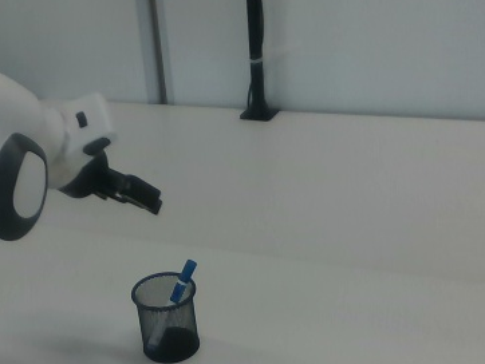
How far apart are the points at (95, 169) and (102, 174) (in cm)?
1.5
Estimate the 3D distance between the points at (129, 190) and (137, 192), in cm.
1.4
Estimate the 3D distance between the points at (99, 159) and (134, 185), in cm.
5.3
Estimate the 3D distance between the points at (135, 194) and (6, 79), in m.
0.23
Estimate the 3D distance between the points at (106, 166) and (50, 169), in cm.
9.8
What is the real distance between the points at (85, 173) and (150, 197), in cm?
10.3
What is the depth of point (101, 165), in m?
0.99
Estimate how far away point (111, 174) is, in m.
1.01
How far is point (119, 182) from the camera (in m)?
1.01
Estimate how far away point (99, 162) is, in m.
0.99
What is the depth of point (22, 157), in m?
0.85
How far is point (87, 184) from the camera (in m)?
0.99
